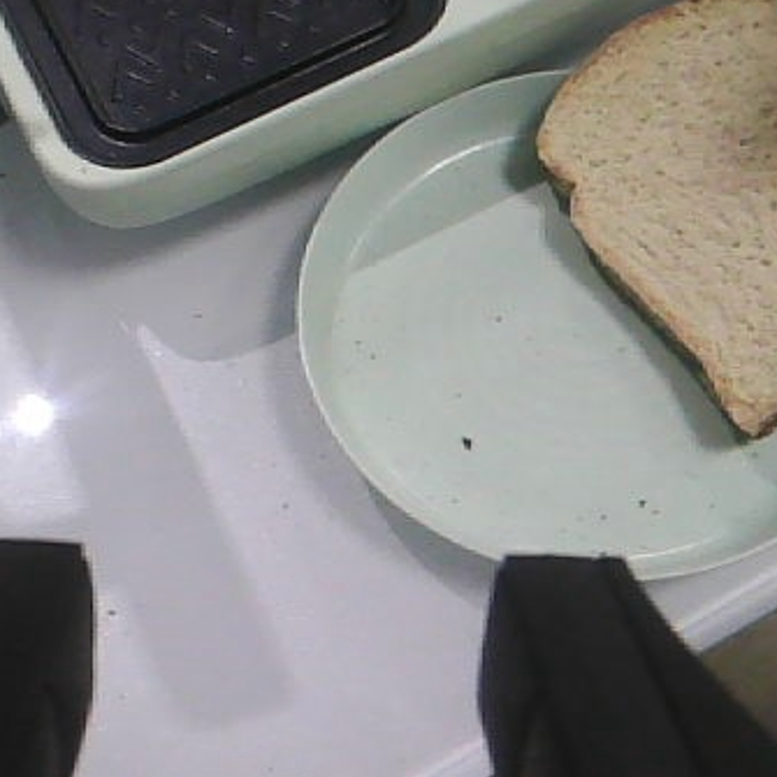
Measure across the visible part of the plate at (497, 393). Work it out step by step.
Real span ≈ 18.0 cm
Edge pixels: (348, 176), (773, 539)
Apparent span = sqrt((773 - 348)^2 + (539 - 176)^2) = 559 px
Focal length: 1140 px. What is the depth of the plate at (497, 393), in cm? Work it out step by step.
Depth = focal length * real span / apparent span = 1140 * 18.0 / 559 = 36.7 cm
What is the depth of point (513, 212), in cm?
40.8
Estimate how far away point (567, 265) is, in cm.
39.7
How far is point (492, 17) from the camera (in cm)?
37.7
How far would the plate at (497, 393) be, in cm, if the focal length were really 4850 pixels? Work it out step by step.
Depth = focal length * real span / apparent span = 4850 * 18.0 / 559 = 156.2 cm
